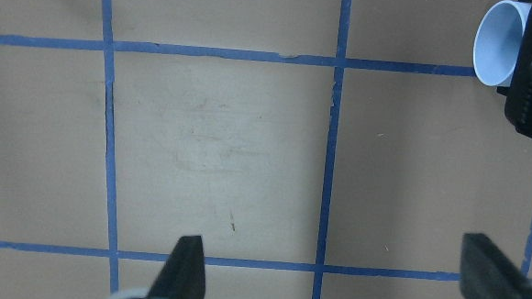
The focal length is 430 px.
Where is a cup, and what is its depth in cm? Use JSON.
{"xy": [500, 32], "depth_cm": 42.1}
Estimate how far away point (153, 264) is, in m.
0.50
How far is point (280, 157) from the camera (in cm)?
47.1
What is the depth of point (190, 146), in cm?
46.8
